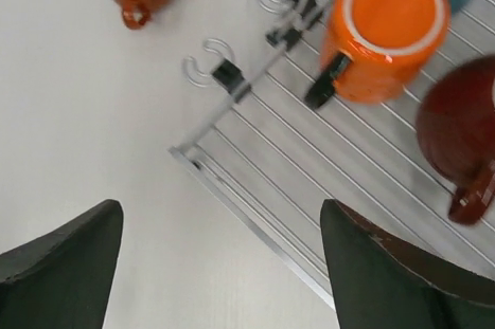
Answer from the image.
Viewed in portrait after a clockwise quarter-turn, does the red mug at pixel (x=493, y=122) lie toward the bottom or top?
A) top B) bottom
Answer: B
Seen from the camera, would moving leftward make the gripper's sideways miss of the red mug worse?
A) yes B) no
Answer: A
